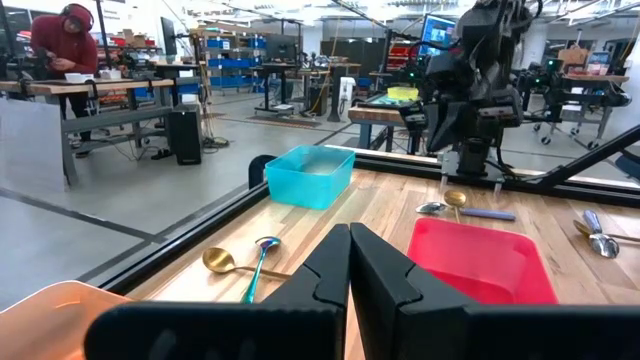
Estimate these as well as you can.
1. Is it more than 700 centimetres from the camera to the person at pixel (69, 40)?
no
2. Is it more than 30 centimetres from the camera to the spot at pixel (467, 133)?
yes
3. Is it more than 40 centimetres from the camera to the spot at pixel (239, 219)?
yes
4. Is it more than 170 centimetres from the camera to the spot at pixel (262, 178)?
no
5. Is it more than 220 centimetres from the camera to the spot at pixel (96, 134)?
yes
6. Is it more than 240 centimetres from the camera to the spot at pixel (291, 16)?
yes
